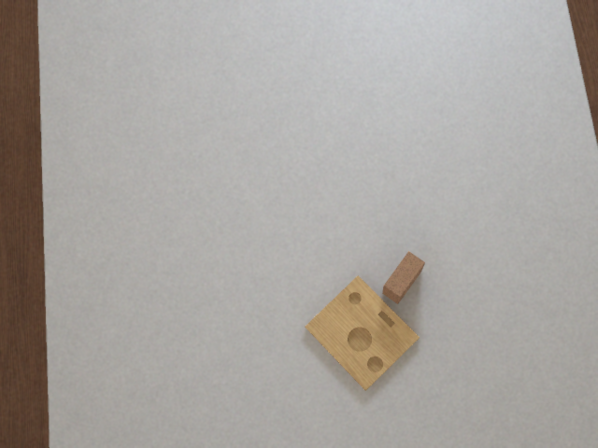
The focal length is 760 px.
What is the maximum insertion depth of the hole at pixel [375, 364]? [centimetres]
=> 0.8cm
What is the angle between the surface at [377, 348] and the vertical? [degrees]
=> 90 deg
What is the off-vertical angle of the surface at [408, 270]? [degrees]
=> 90 deg
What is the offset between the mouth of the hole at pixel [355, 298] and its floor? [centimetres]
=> 0.7cm
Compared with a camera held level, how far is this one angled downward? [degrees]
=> 76 deg
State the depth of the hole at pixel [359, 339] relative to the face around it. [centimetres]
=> 1.1cm
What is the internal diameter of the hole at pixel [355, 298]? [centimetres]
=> 1.6cm
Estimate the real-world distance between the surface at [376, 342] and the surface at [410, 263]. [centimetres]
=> 11.5cm
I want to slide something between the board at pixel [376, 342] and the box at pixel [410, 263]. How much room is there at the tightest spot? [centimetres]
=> 0.8cm
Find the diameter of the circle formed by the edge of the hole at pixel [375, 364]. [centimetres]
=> 2.0cm
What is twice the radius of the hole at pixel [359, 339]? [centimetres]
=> 3.1cm
